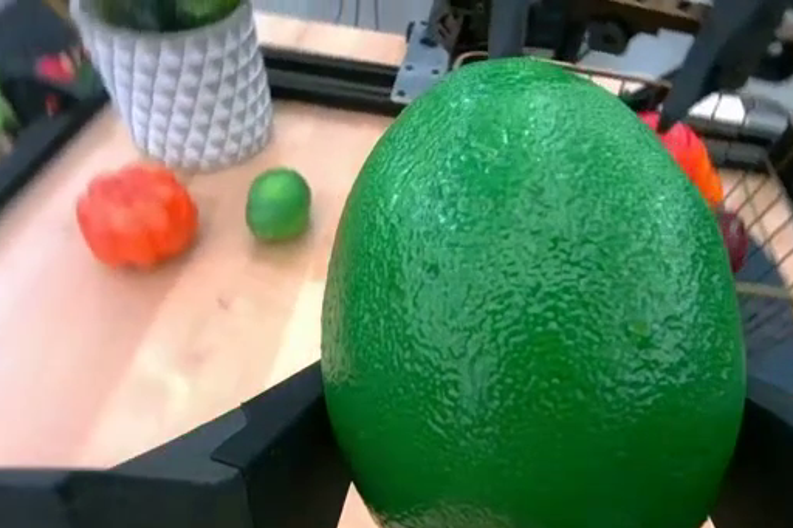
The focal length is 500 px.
To head to the lime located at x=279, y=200, should the fruit located at x=533, y=353 move down or up in the image?
up
Suppose the lime doesn't move. Would the fruit located at x=533, y=353 have to travel farther from the camera or closer to the camera to reach it?
farther
To get to the lime in this view, which way must the fruit located at x=533, y=353 slide, left or right?
left
Is the lime too wide to fit between the fingers when they open to 30mm? (Y/N)
Y.
